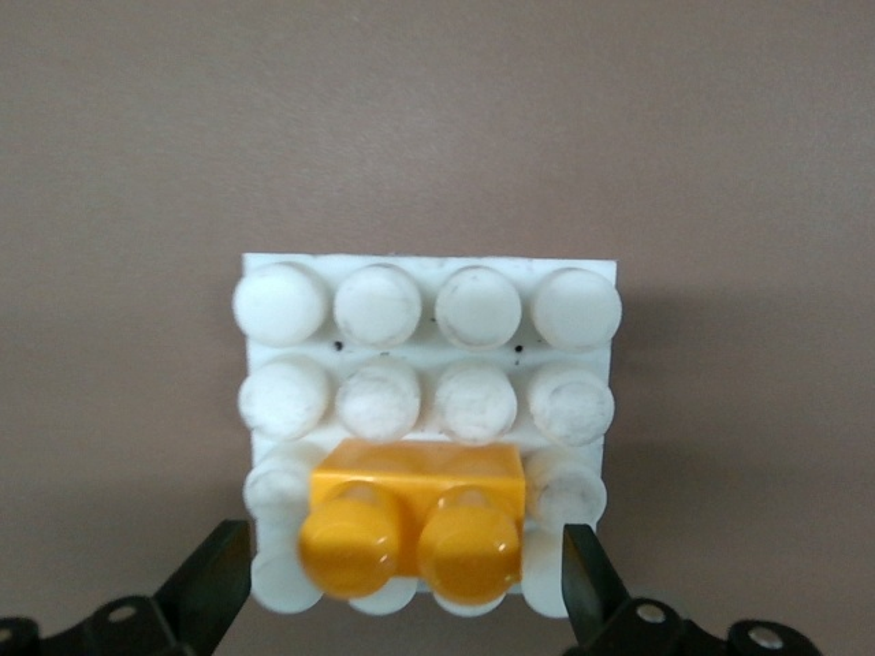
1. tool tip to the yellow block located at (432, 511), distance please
The yellow block located at (432, 511) is 24 mm away.
